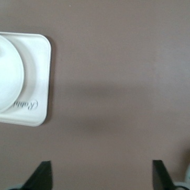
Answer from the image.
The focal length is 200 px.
<question>Compare the depth of the point at <36, 149> and the point at <151, 43>; which is closer to the camera?</question>
<answer>The point at <151, 43>.</answer>
<question>The tray near <36, 76>: less than 10 inches from camera? Answer yes or no.</question>
<answer>No.</answer>
<question>If I'm looking through this camera, how far away is the point at <82, 140> (inches)?</question>
<answer>Approx. 19 inches.</answer>
<question>Would you say the point at <92, 35> sits under 40 inches away from the camera? Answer yes or no.</question>
<answer>Yes.</answer>
